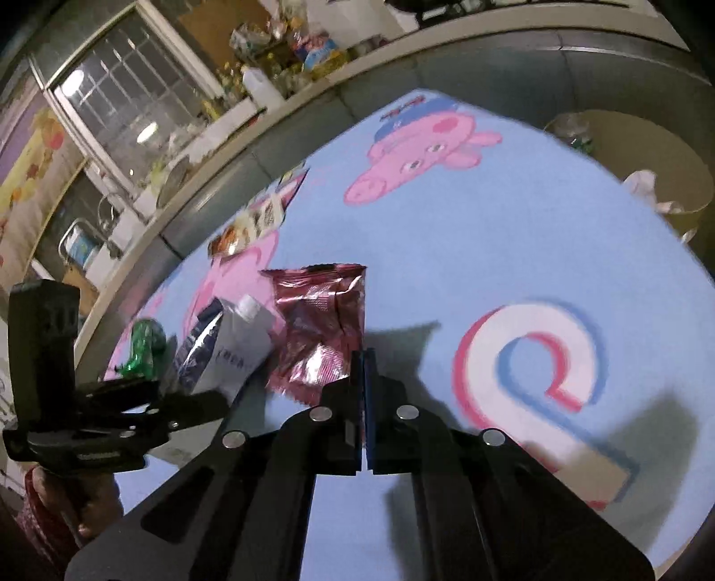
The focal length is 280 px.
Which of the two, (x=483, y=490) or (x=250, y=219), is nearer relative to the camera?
(x=483, y=490)

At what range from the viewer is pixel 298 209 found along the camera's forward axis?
317 mm

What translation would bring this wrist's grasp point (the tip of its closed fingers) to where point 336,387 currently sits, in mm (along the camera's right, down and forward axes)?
(-10, -1, -31)

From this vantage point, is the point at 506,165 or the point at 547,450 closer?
the point at 547,450

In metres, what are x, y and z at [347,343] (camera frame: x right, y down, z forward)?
(-0.006, 0.024, 0.128)

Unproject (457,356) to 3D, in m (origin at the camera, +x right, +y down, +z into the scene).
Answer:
(0.047, 0.031, 0.125)

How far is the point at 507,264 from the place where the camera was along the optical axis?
0.135 m

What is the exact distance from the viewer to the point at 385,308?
0.538 feet

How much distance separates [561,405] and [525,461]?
50mm

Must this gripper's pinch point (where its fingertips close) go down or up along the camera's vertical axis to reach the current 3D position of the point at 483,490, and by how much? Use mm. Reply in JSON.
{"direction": "down", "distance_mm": 17}

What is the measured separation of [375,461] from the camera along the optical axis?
0.223 feet

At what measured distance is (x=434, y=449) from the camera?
2.57 inches

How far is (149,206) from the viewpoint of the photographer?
38.19 inches

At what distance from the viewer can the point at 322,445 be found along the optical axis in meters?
0.072

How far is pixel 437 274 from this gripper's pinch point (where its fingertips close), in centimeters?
7.0

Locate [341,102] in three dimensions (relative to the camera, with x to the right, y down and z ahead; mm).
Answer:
(-64, -675, 809)

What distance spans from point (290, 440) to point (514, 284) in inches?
4.92

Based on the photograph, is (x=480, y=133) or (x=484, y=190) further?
(x=480, y=133)

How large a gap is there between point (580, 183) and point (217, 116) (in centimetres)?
148.9

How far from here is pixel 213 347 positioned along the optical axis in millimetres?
163

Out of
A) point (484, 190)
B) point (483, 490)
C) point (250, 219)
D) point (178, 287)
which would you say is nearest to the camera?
point (483, 490)

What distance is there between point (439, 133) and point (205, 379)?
31.3cm

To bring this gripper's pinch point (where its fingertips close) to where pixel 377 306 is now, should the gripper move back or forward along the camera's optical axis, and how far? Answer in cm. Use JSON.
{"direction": "forward", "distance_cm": 3.9}

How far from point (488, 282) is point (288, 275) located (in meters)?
0.103

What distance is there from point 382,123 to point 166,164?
1218mm

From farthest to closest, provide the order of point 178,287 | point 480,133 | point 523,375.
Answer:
point 178,287, point 480,133, point 523,375

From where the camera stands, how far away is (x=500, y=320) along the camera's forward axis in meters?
0.122
